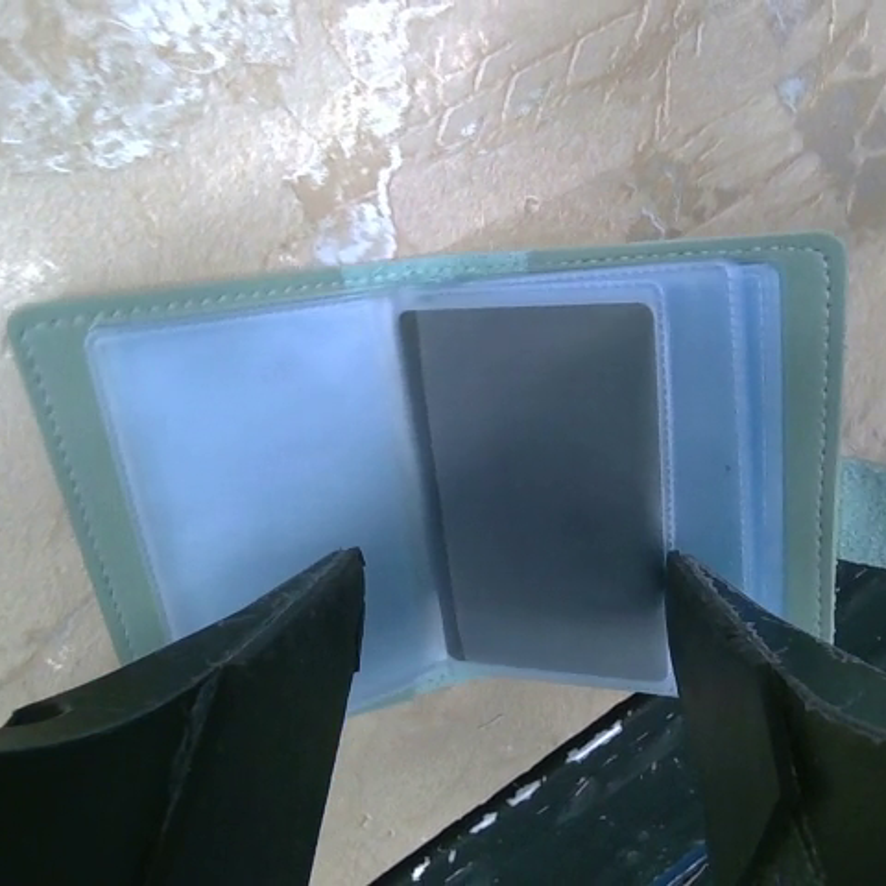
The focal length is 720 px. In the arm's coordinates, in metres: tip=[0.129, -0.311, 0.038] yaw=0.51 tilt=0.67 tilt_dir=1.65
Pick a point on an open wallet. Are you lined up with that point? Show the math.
Open wallet: at (807, 407)
Going straight down, the gripper lands at: (501, 554)
Offset right in the image ≈ 0.046 m
Offset up in the image ≈ 0.037 m
Image right, in the arm's axes = (cos(yaw), sin(yaw)) = (cos(0.51), sin(0.51)) = (0.873, 0.488)
Image up, in the arm's axes = (-sin(yaw), cos(yaw)) = (-0.488, 0.873)
Move = offset right × image right + offset up × image up = 0.046 × (0.873, 0.488) + 0.037 × (-0.488, 0.873) = (0.022, 0.055) m
Target = tip + move = (0.129, -0.311) + (0.022, 0.055) = (0.151, -0.256) m
Length of the move = √(0.022² + 0.055²) = 0.059 m
Lined up (within 0.02 m)? 0.059 ≥ 0.02, so no
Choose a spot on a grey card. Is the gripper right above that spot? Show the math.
Grey card: at (539, 471)
Going straight down, the gripper lands at: (501, 554)
Offset right in the image ≈ 0.007 m
Offset up in the image ≈ 0.020 m
Image right, in the arm's axes = (cos(yaw), sin(yaw)) = (cos(0.51), sin(0.51)) = (0.873, 0.488)
Image up, in the arm's axes = (-sin(yaw), cos(yaw)) = (-0.488, 0.873)
Move = offset right × image right + offset up × image up = 0.007 × (0.873, 0.488) + 0.020 × (-0.488, 0.873) = (-0.004, 0.021) m
Target = tip + move = (0.129, -0.311) + (-0.004, 0.021) = (0.125, -0.290) m
Length of the move = √((-0.004)² + 0.021²) = 0.021 m
Lined up (within 0.02 m)? 0.021 ≥ 0.02, so no
